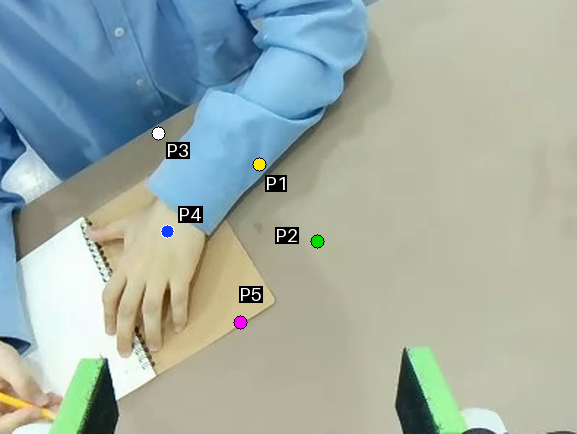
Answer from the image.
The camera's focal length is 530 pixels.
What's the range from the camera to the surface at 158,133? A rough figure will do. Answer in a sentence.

The depth is 61 cm.

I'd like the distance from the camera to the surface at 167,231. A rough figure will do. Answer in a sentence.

It's roughly 50 cm from the lens.

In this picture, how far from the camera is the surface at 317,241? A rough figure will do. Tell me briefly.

Estimated at 51 cm.

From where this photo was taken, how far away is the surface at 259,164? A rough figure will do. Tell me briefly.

Close to 52 cm.

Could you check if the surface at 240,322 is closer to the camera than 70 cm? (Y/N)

Y

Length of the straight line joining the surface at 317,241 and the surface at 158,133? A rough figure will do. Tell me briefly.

Close to 24 cm.

